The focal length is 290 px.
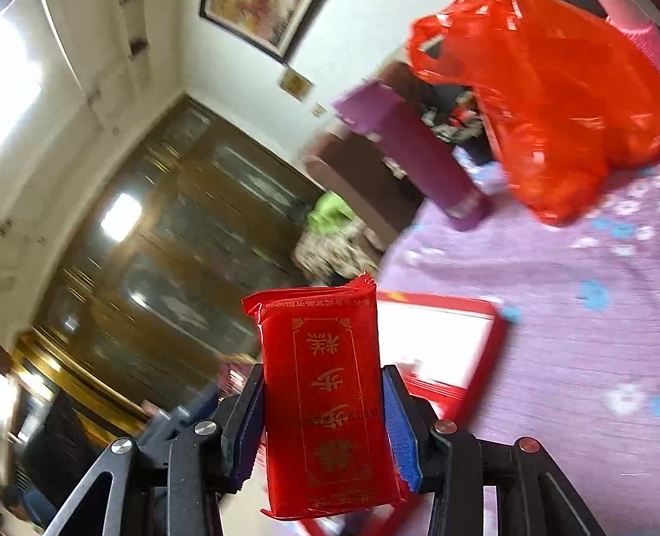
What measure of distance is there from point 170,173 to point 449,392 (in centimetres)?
338.5

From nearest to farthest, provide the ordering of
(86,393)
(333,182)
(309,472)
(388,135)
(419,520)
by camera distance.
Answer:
(309,472), (419,520), (388,135), (333,182), (86,393)

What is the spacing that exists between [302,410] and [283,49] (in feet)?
8.22

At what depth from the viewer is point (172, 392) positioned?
266.2 centimetres

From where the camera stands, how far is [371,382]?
0.342 ft

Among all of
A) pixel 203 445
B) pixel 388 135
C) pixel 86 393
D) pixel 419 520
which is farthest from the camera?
pixel 86 393

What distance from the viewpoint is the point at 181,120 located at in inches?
111.75

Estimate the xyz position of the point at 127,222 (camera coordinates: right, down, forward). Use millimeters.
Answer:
(-2143, -541, 2582)

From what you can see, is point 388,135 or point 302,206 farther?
point 302,206

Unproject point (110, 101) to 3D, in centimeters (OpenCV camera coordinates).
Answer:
(-211.6, -171.9, 193.9)

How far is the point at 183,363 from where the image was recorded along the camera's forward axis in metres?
2.75

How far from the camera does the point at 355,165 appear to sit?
1.30 m

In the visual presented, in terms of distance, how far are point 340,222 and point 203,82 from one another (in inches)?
95.45

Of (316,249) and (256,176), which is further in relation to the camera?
(256,176)

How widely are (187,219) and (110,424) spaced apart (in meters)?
2.34

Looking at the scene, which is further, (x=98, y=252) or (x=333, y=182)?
(x=98, y=252)

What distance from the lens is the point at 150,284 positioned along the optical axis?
8.730ft

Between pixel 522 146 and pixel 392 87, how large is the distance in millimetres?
1489

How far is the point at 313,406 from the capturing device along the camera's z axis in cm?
10.0

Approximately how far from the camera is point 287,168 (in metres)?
3.35

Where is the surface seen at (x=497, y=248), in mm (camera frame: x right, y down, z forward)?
(177, -25, 277)

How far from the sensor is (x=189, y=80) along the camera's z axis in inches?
104.04

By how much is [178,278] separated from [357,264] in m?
1.95
